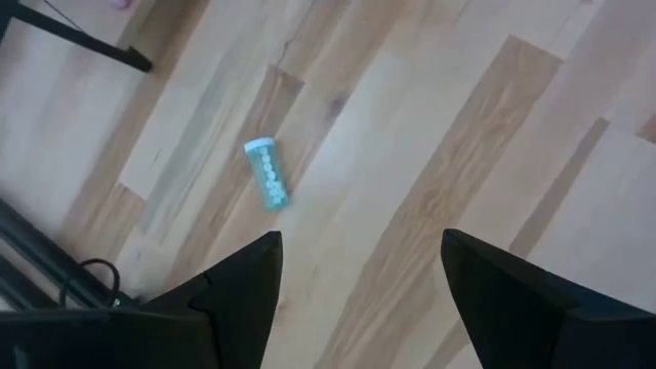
How broad is the small teal bottle at (260,148)? Round it. Reply in plain English. Answer: I'd put it at 1 inch.
